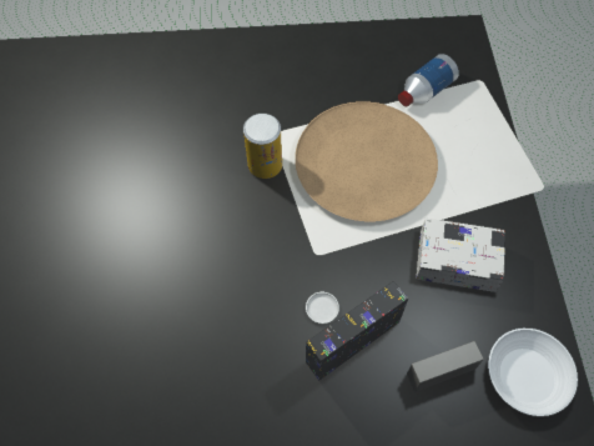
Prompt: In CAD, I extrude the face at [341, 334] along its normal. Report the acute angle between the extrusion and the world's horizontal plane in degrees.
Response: 90

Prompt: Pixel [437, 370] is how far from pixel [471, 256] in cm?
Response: 20.8

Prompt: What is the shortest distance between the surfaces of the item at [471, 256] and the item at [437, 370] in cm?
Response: 11.3

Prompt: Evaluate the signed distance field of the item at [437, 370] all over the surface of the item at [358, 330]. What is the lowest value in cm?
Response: 7.3

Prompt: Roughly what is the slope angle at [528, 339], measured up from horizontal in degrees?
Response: 50

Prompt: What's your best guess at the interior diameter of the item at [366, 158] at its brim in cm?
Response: 26.7

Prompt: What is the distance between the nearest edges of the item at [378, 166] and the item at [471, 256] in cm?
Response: 3.7

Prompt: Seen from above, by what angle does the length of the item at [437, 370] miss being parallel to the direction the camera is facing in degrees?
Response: 72

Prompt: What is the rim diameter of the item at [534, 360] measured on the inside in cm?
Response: 13.3

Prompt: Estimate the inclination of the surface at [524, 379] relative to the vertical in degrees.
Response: 90

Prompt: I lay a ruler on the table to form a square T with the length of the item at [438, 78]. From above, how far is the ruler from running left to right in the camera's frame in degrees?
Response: 49

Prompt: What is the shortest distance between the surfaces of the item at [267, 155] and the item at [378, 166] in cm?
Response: 2.4

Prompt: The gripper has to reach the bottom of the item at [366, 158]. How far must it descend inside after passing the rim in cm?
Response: 1.6

